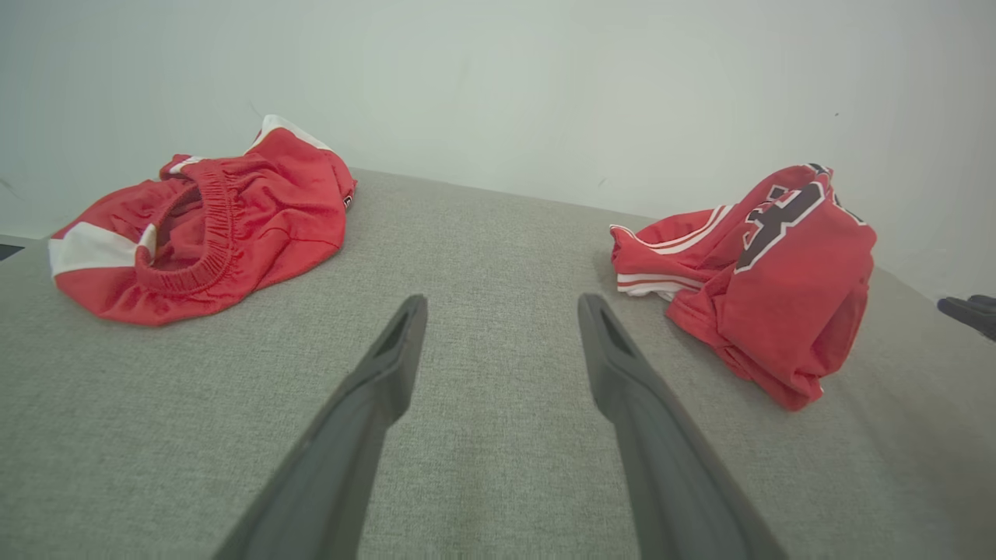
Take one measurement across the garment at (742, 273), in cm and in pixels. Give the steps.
Actual size ≈ 14.9 cm
Opposite edges: (697, 337), (820, 166)
Size in pixels = √((820 - 697)² + (337 - 166)²) = 211 px
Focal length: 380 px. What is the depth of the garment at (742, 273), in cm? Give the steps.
Depth = focal length · actual size / size in pixels = 380 · 14.9 / 211 = 26.8 cm
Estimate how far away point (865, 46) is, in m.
0.585
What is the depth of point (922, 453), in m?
0.256
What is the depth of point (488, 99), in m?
0.606
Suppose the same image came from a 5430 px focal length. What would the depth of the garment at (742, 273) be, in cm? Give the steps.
Depth = focal length · actual size / size in pixels = 5430 · 14.9 / 211 = 383.4 cm
